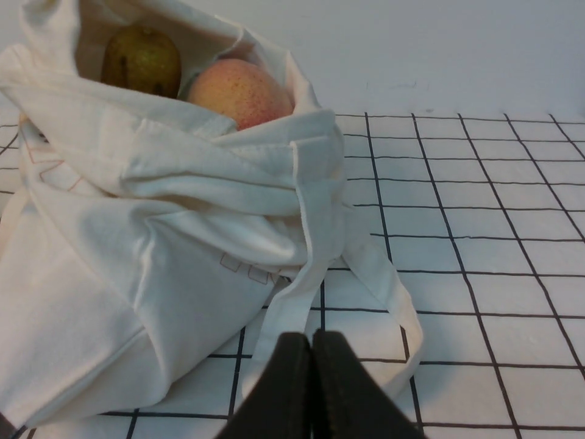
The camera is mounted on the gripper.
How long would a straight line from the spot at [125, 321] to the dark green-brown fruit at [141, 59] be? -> 0.174 meters
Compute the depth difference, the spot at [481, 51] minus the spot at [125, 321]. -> 0.309 meters
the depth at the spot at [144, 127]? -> 0.235 meters
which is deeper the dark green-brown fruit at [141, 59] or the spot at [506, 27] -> The spot at [506, 27]
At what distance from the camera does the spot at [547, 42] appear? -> 0.537 meters
